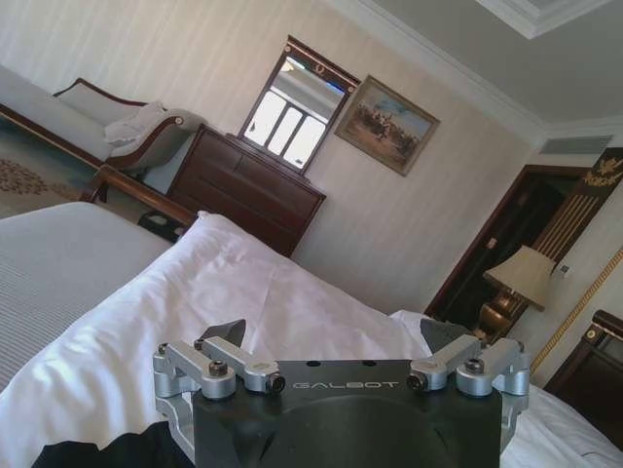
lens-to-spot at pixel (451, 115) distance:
3.52 m
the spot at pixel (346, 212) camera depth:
3.67 m
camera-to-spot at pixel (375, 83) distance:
3.43 m
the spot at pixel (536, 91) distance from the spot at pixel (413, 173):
1.18 m
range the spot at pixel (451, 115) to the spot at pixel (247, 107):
1.86 m
